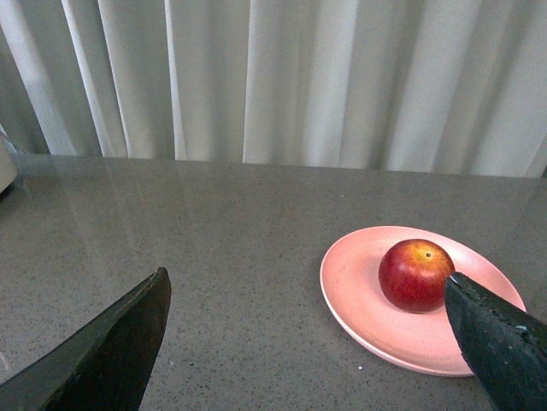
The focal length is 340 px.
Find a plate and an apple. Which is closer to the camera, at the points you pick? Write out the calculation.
Plate: at (359, 300), depth ≈ 40.4 cm
Apple: at (414, 273), depth ≈ 35.5 cm
Compare the depths: 35.5 < 40.4
Answer: apple
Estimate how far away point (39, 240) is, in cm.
51.4
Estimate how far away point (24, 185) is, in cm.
66.7
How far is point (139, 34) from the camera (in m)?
0.626
